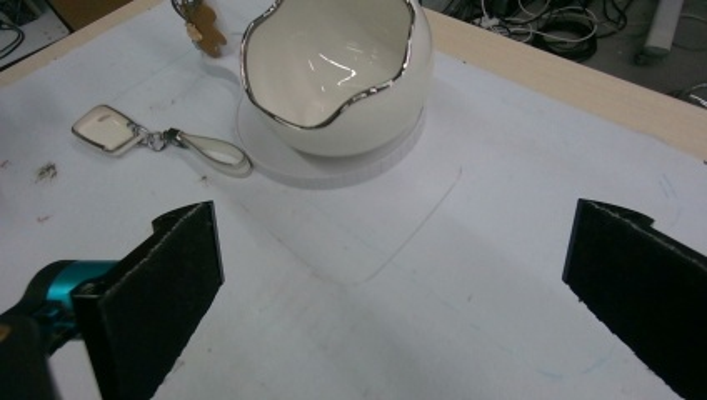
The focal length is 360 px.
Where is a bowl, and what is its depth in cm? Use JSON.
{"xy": [337, 70], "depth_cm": 30.6}
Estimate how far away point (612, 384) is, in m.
0.192
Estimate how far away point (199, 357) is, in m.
0.223
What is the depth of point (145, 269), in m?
0.064
